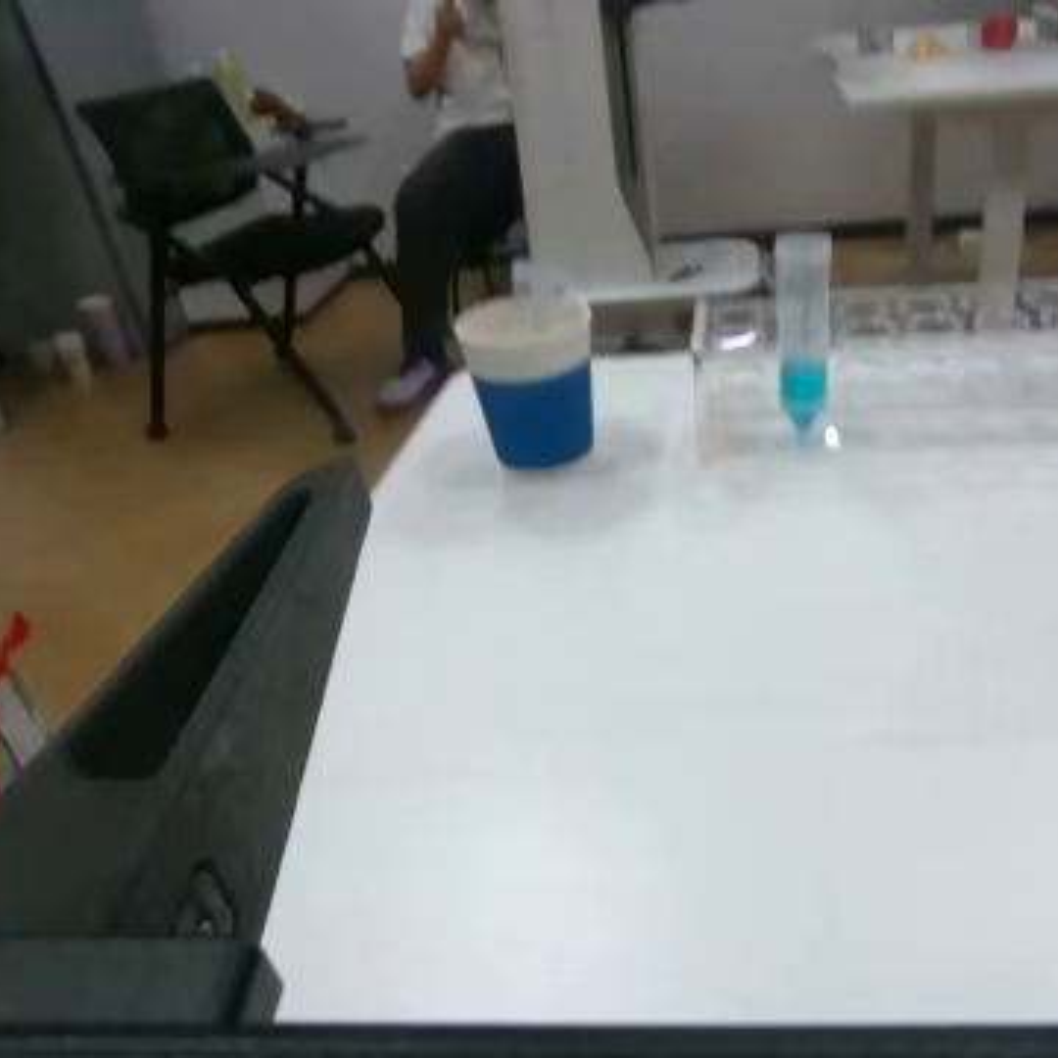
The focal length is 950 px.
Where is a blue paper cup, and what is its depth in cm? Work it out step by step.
Pixel: (521, 333)
Edges: (522, 300), (528, 467)
Size in pixels = sqrt((528 - 522)**2 + (467 - 300)**2) = 167 px
Real size ~ 9.7 cm
Depth = focal length * real size / size in pixels = 950 * 9.7 / 167 = 55.2 cm
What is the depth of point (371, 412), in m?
2.469
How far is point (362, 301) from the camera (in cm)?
332.3
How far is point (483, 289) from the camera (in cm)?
323.3
